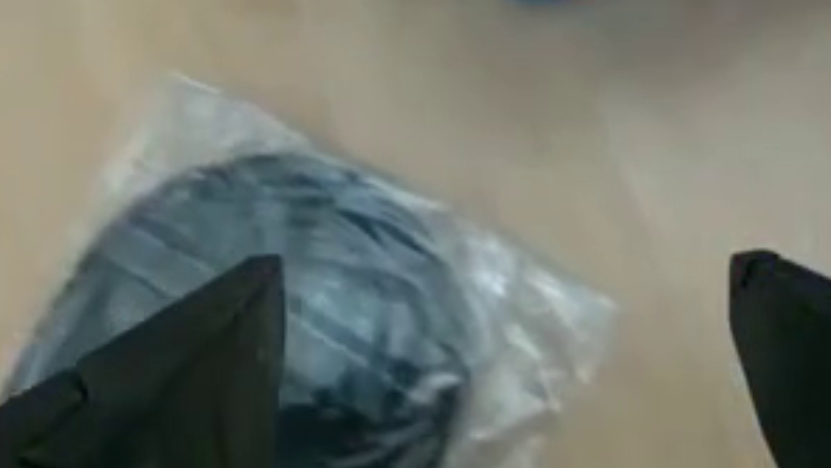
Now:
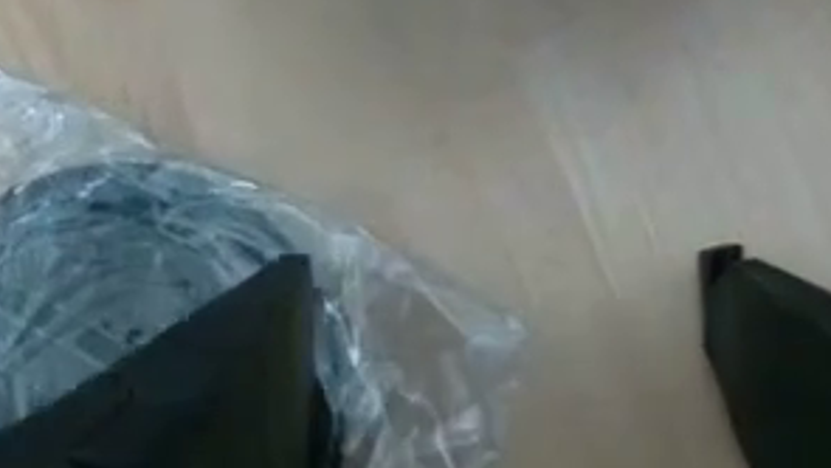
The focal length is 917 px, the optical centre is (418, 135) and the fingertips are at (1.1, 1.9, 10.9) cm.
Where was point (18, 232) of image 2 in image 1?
[205, 203]
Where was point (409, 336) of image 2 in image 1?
[519, 301]
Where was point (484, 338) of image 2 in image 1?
[569, 306]
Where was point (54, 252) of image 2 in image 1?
[238, 220]
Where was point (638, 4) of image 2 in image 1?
[689, 59]
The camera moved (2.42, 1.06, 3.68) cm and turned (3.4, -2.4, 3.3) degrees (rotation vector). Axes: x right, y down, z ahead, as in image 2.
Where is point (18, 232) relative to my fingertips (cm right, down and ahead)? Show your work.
In image 1: (205, 203)
Lens distortion: small
With the camera's turn undone = (205, 203) rotated by (-3.4, 2.4, -3.3) degrees = (250, 268)
Parallax in x = 250 - 18 = 232 px
Pixels from centre = 250 - 418 = -168 px
Depth = (focal length * move right - pixels from centre * move ahead) / parallax = (917 * 2.42 - (-168) * 3.68) / 232 = (2219.14 - (-618.24)) / 232 = 2837.38 / 232 = 12.2 cm
Right of the camera = (x - centre x) * depth / focal length = (18 - 418) * 12.2 / 917 = -5.3 cm
Down from the camera = (y - centre y) * depth / focal length = (232 - 135) * 12.2 / 917 = 1.3 cm
From the fingertips = (right, down, depth) - fingertips = (-5.3, 1.3, 12.2) - (1.1, 1.9, 10.9) = (-6.4, -0.6, 1.3) cm
Between the fingers? no
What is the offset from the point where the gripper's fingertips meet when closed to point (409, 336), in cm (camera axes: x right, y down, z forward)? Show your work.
In image 1: (519, 301)
Lens distortion: small
With the camera's turn undone = (519, 301) rotated by (-3.4, 2.4, -3.3) degrees = (571, 352)
Parallax in x = 571 - 409 = 162 px
Pixels from centre = 571 - 418 = 153 px
Depth = (focal length * move right - pixels from centre * move ahead) / parallax = (917 * 2.42 - 153 * 3.68) / 162 = (2219.14 - 563.04) / 162 = 1656.1 / 162 = 10.2 cm
Right of the camera = (x - centre x) * depth / focal length = (409 - 418) * 10.2 / 917 = -0.1 cm
Down from the camera = (y - centre y) * depth / focal length = (336 - 135) * 10.2 / 917 = 2.2 cm
From the fingertips = (right, down, depth) - fingertips = (-0.1, 2.2, 10.2) - (1.1, 1.9, 10.9) = (-1.2, 0.3, -0.7) cm
Between the fingers? yes
